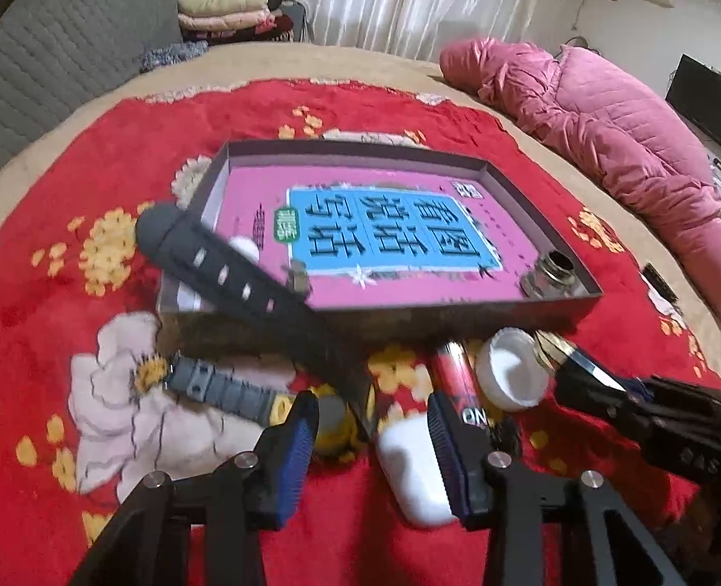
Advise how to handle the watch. Grasp it gently by the strap.
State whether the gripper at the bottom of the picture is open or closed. The gripper is open.
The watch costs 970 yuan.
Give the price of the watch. 970 yuan
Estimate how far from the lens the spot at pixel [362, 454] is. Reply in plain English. The spot at pixel [362, 454] sits about 5.7 inches away.
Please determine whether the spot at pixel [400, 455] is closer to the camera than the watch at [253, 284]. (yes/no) No.
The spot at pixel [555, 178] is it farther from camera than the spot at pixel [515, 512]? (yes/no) Yes.
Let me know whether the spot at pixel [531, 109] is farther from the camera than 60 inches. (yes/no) No.
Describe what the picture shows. A shallow open box with a pink and blue printed inside sits on a red floral blanket, with a dark-strapped watch, a white rounded object, a red cylinder and other small items in front of it and black gripper parts at the edges.
